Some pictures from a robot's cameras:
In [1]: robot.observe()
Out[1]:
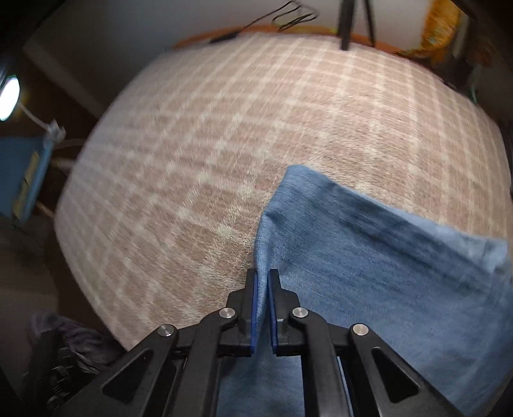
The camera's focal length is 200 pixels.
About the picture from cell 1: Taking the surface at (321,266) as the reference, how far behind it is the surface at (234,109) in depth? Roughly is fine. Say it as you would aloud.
Six centimetres.
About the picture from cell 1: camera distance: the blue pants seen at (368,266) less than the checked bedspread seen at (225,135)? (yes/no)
Yes.
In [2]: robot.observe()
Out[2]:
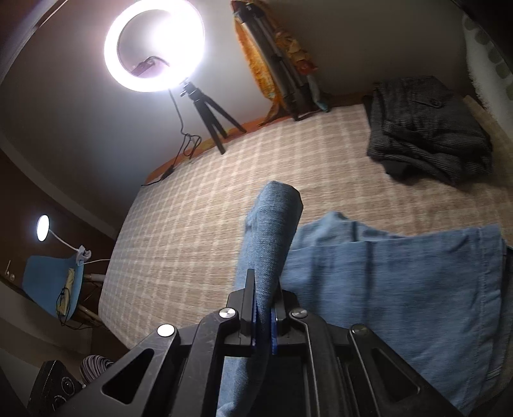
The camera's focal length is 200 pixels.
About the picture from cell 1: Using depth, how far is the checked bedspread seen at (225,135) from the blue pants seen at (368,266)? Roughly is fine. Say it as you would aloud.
Eighteen centimetres.
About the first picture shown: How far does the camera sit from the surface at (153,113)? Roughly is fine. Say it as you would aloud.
Twenty-five centimetres.
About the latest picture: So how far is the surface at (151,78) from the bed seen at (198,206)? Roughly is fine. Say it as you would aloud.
Thirty-six centimetres.
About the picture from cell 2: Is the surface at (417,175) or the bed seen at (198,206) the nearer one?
The surface at (417,175).
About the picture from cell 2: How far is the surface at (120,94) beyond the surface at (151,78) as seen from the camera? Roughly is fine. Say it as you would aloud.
Nine centimetres.
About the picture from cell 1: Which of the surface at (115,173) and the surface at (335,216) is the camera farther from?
The surface at (115,173).
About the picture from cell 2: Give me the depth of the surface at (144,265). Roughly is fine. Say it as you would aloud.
Forty-three centimetres.
